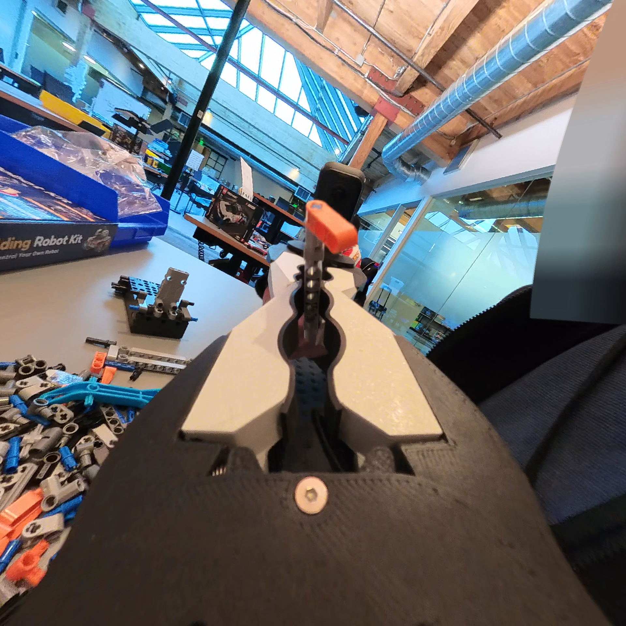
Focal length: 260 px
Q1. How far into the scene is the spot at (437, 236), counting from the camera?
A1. About 13.9 ft

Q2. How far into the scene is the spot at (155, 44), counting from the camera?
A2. About 16.0 ft

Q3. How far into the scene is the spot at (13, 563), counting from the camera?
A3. About 0.4 ft

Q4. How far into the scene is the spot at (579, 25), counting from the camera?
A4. About 4.7 ft

